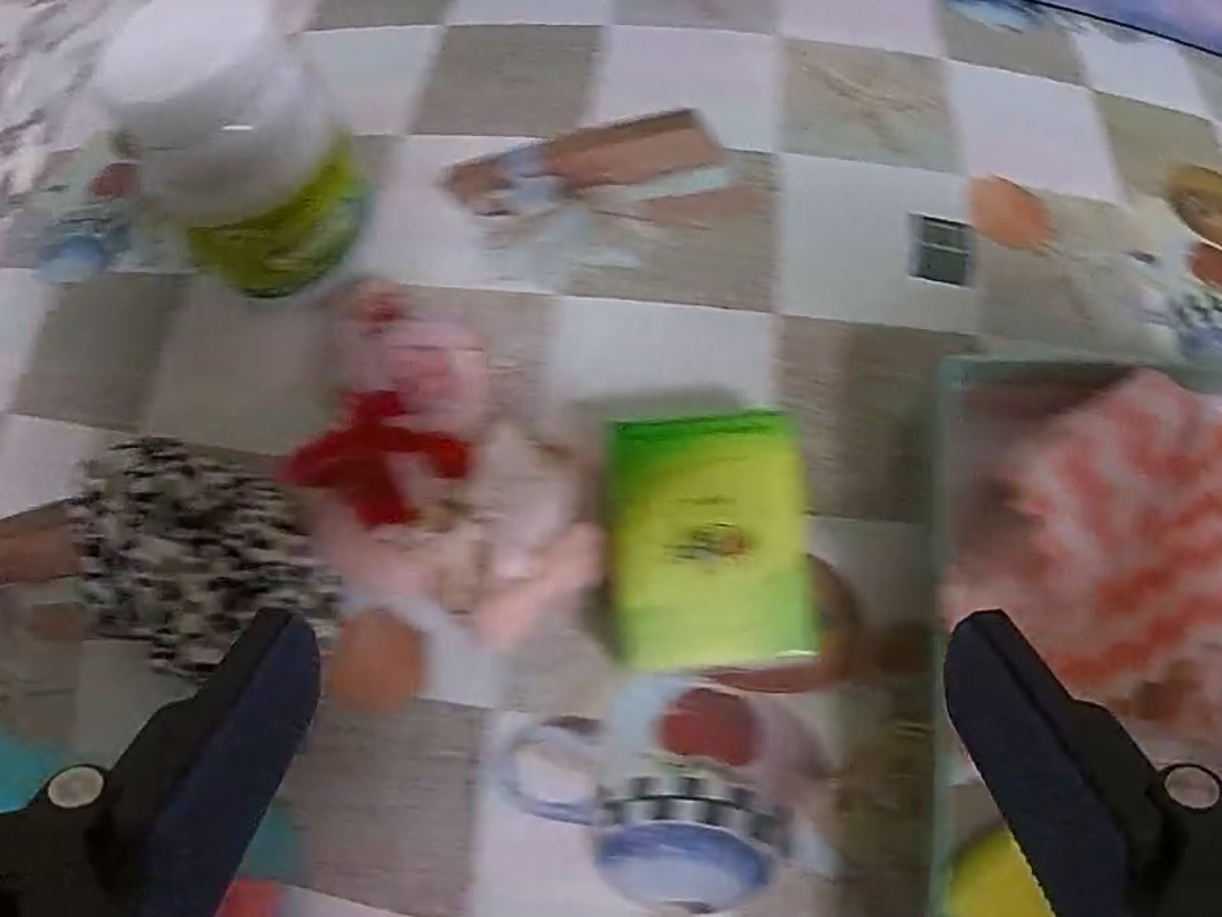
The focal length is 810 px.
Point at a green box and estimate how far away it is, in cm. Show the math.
Position in the image: (711, 531)
Edges: (696, 413), (717, 669)
Span in the image = sqrt((717 - 696)^2 + (669 - 413)^2) = 257 px
Real span ≈ 6.3 cm
Depth = focal length * real span / span in the image = 810 * 6.3 / 257 = 19.9 cm
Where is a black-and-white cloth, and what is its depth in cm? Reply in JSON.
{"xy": [182, 545], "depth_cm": 18.5}
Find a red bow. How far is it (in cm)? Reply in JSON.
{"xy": [379, 456], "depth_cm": 18.4}
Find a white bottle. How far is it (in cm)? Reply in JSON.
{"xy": [235, 135], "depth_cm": 17.6}
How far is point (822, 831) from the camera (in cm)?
18.1
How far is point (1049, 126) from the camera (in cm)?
26.9
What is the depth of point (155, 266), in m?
0.26
